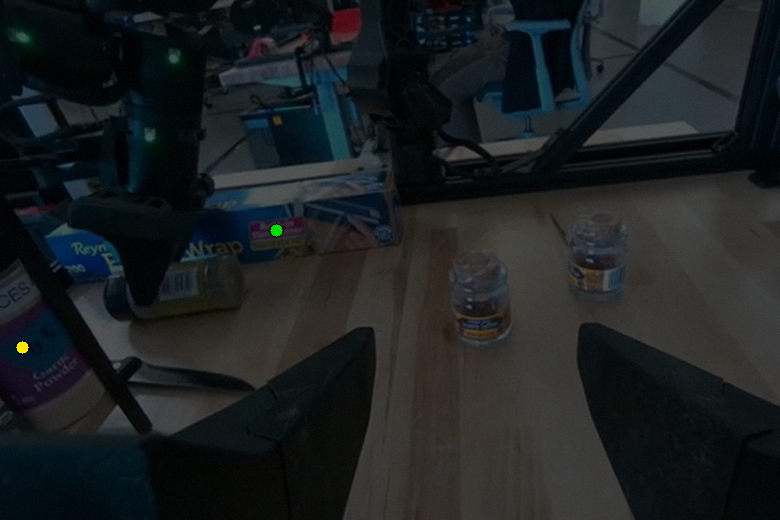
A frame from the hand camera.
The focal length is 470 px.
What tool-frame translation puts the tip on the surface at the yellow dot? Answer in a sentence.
Shift 20.5 cm to the left, 5.8 cm down and 9.7 cm forward.
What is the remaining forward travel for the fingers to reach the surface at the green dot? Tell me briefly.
Close to 33.6 cm.
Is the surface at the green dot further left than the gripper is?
yes
